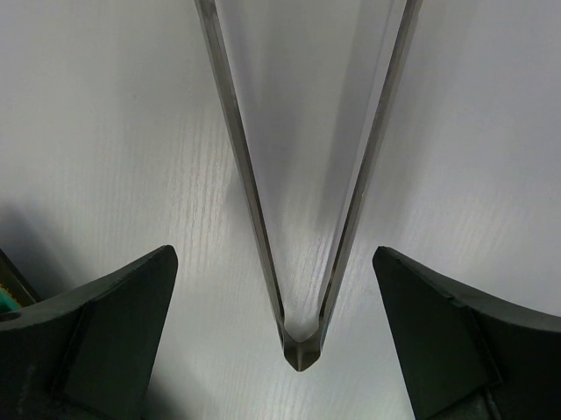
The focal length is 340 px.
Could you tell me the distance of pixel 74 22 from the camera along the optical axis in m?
0.17

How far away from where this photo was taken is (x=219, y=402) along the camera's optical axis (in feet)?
0.77

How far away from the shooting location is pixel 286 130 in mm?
178

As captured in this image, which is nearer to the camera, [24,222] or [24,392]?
[24,392]

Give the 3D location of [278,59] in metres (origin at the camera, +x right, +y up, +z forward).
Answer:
(-0.002, 0.076, 0.168)

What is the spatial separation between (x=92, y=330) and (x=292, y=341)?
152 mm

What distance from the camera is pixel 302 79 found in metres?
0.17

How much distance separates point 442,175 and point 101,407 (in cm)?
17.4

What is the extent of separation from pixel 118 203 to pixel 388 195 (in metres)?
0.15

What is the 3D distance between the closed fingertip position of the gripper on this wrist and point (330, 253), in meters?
0.06

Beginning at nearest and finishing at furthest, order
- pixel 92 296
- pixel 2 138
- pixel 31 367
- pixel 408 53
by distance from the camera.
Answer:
1. pixel 31 367
2. pixel 92 296
3. pixel 408 53
4. pixel 2 138

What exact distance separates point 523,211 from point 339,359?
0.14 metres

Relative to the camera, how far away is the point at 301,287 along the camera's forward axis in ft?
0.67

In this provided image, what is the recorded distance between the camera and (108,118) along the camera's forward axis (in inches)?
7.20

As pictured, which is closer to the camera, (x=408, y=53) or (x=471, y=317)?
(x=471, y=317)

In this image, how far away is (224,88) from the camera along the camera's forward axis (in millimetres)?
174

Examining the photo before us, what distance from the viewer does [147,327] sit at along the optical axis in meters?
0.12

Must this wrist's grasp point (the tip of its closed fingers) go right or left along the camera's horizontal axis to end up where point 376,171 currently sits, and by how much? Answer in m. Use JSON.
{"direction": "right", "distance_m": 0.052}

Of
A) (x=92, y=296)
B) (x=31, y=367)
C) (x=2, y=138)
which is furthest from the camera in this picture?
(x=2, y=138)

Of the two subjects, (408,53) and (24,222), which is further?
(24,222)

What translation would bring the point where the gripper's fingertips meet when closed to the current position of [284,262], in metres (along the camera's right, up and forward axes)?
(0.003, -0.009, 0.051)

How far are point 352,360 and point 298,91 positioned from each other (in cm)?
16.6

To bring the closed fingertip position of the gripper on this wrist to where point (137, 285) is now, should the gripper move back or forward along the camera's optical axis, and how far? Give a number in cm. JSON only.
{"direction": "back", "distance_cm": 4.1}

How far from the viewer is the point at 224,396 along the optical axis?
0.23 metres

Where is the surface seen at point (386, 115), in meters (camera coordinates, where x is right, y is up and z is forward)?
(0.053, 0.049, 0.172)

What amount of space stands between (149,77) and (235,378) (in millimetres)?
193

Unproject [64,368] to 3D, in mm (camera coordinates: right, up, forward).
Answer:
(-47, -34, 73)
